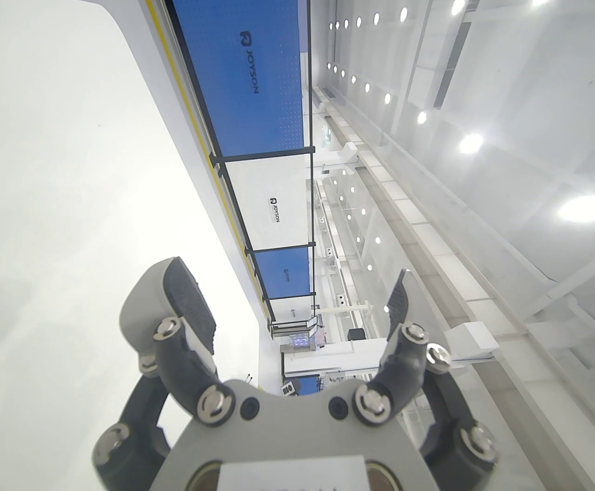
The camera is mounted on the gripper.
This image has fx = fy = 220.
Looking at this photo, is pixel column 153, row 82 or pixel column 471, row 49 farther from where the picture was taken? That's pixel column 471, row 49.
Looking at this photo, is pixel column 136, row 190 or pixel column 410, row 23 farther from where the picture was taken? That's pixel column 410, row 23.
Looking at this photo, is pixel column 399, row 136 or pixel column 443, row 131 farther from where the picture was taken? That's pixel column 399, row 136.
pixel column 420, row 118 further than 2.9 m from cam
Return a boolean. true
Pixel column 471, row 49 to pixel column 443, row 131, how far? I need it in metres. About 1.07 m, straight-line.
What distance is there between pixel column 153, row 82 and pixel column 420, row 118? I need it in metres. Somewhere around 4.52 m.
